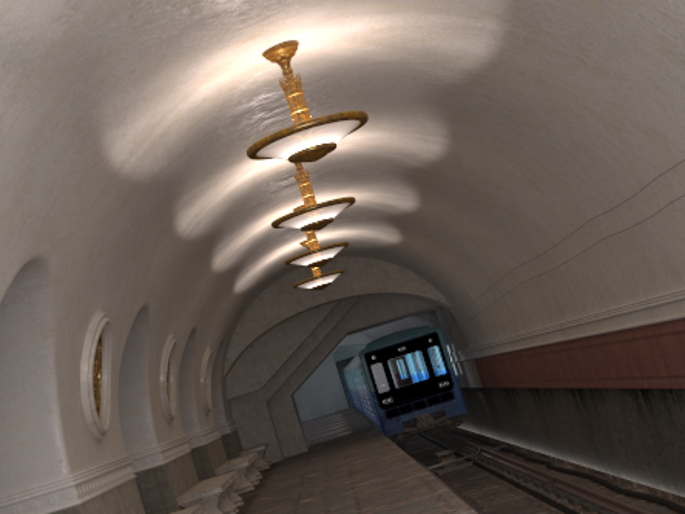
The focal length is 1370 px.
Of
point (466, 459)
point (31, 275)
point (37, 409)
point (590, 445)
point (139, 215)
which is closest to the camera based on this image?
point (31, 275)

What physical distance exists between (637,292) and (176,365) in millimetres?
8384

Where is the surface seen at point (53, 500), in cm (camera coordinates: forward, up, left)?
(1129, -205, 243)

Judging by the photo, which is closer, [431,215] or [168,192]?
[168,192]

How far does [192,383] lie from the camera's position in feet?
76.2

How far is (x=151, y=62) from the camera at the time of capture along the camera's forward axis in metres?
9.51

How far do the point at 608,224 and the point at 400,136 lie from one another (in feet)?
9.25

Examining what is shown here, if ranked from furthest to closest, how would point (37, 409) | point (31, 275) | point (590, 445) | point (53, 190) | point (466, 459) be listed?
point (466, 459)
point (590, 445)
point (37, 409)
point (31, 275)
point (53, 190)

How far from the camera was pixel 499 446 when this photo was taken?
29013 millimetres

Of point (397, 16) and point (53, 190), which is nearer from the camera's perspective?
point (53, 190)

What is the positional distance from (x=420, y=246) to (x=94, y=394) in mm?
12937

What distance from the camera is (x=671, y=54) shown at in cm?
935

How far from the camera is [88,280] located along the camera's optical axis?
1210 centimetres

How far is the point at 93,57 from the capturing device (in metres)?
8.47

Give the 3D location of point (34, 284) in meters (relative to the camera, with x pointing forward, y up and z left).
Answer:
(10.63, -0.22, 2.42)

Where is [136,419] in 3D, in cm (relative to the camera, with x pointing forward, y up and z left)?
(1730, -207, 263)

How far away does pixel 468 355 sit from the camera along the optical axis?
31602 millimetres

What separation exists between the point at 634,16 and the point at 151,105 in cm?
362

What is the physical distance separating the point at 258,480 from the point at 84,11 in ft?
59.4

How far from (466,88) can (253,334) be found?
17.8 meters

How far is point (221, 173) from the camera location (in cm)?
1485

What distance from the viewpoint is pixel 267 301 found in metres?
30.0

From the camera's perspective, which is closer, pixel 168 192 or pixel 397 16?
pixel 397 16
